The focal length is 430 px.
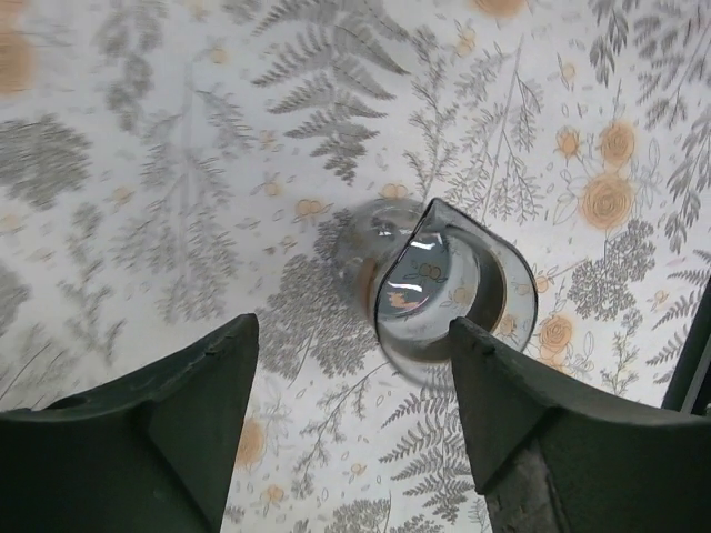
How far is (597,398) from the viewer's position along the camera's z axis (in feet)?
0.267

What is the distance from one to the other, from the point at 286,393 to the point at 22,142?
235mm

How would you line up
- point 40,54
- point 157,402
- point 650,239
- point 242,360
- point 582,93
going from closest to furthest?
1. point 157,402
2. point 242,360
3. point 40,54
4. point 582,93
5. point 650,239

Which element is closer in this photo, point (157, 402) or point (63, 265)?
point (157, 402)

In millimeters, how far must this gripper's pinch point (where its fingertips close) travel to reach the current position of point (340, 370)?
177

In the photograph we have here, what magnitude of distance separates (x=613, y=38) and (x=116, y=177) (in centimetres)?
34.9

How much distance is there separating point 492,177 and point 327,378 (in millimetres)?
187

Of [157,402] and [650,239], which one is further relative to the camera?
[650,239]

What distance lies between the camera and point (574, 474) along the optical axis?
0.064 m

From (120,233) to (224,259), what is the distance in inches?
2.70

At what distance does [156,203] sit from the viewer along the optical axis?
0.923ft

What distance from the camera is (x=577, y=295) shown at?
1.085ft

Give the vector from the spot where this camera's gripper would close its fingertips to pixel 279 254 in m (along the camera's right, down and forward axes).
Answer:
(-0.051, -0.030, 0.148)

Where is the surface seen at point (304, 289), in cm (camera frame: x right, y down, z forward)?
(-3.6, 1.3, 30.4)

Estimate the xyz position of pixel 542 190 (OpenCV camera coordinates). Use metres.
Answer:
(0.134, -0.058, 0.312)

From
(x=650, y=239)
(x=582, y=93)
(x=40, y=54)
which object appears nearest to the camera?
(x=40, y=54)

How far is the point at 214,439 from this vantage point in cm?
10.6

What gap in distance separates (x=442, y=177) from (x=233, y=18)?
16.8 cm

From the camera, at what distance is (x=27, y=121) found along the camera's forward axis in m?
0.264

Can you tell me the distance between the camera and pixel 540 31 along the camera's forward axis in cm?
29.2

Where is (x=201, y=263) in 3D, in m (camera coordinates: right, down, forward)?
(-0.105, -0.005, 0.292)

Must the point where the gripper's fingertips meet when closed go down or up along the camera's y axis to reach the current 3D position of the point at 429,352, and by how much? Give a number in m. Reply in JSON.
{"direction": "down", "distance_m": 0.021}

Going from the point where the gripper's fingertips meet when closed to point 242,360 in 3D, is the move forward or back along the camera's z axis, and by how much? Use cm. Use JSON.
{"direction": "back", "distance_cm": 1.8}

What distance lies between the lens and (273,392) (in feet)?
1.032

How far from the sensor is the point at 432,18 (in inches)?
11.09

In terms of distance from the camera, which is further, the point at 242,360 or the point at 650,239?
the point at 650,239
